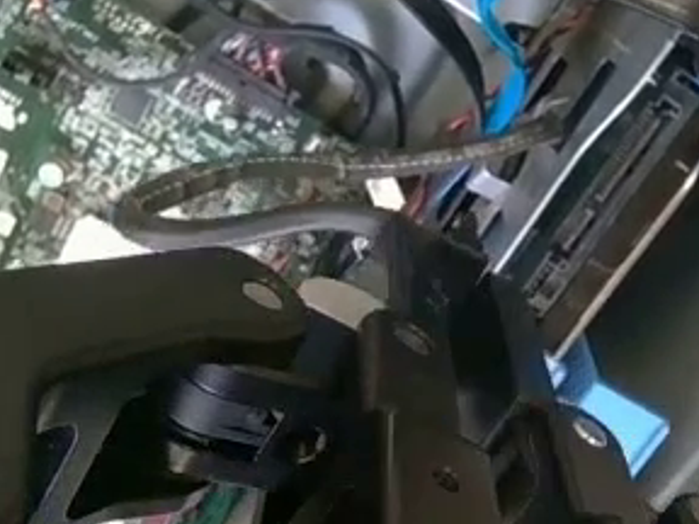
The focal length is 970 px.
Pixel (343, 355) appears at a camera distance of 12 cm.
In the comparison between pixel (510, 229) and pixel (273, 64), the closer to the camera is pixel (510, 229).
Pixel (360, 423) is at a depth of 11 cm.
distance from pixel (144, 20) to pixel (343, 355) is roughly 24 cm
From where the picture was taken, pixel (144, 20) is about 33 cm away.
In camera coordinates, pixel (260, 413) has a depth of 11 cm.
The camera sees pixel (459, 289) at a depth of 16 cm.
